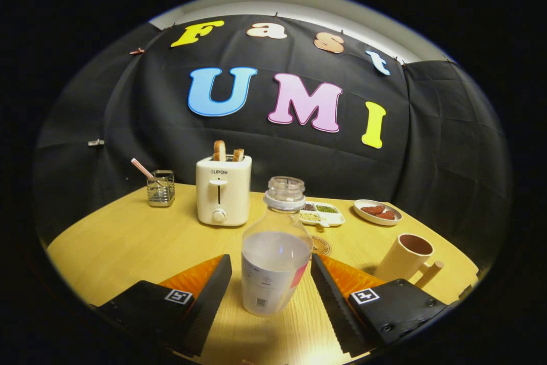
true width of the white toaster @ <223, 190>	0.117 m
depth to the round coaster @ <322, 246>	0.336 m
the divided snack tray @ <322, 212>–the beige cup @ <406, 257> distance	0.336 m
camera-nearest of the beige cup @ <406, 257> and the divided snack tray @ <322, 212>	the beige cup
